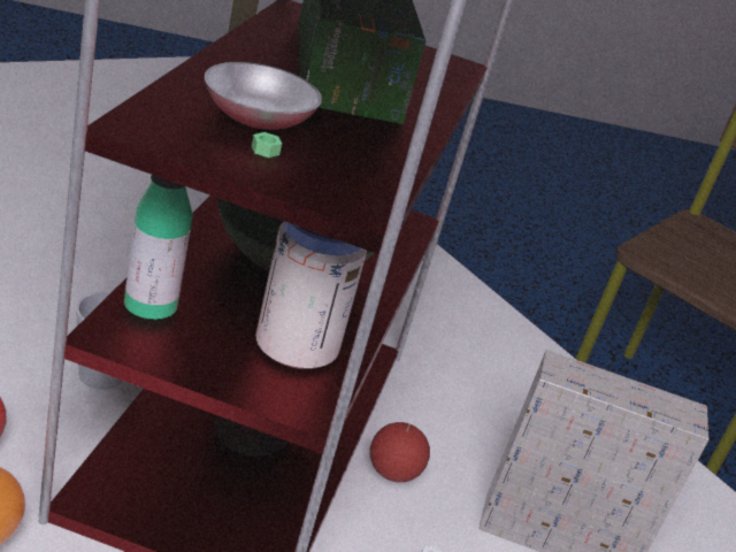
1. Okay, the spot at (209,255) versus the jar at (308,297): which one's closer to the camera?
the jar at (308,297)
2. Between the nut at (266,145) and the spot at (383,275), what's the distance?
13.8 centimetres
3. From this vantage point, how far off is the nut at (266,145)?
75.8 centimetres
4. Say the depth of the box at (361,55).
84.0 centimetres
5. does the spot at (228,547) exceed 50 centimetres in distance from the camera
yes
6. Looking at this photo, is the spot at (383,275) farther from the camera than the spot at (681,510)?
no
7. The spot at (465,388) farther than the spot at (575,546) by?
22.7 centimetres
8. Please report the distance between the lens and the spot at (589,505).
100.0 centimetres
